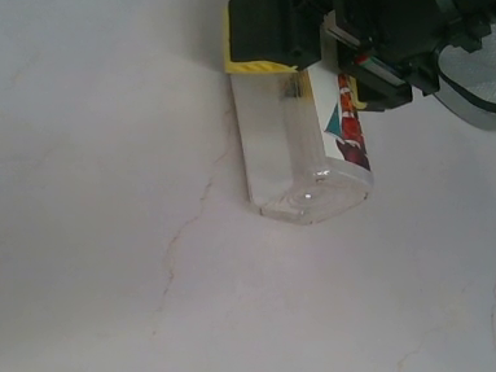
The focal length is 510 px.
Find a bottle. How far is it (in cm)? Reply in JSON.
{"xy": [302, 134], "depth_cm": 25.7}
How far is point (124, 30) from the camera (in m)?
0.303
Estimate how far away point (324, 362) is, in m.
0.289
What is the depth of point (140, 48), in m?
0.304
